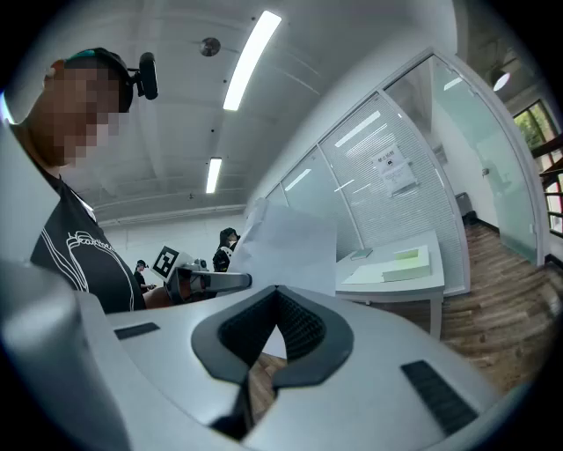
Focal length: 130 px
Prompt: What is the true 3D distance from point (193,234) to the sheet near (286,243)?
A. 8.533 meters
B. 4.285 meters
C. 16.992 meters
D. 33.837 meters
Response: B.

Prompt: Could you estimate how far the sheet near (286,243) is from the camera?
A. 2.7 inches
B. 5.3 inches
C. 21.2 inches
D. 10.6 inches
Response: D.

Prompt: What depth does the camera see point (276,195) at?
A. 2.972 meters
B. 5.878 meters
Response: A.

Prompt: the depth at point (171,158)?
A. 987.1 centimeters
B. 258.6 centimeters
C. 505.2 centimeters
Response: B.

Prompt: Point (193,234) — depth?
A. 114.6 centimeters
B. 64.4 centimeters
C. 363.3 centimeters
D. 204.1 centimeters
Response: C.

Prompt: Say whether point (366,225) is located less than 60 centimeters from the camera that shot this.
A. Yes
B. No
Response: B.

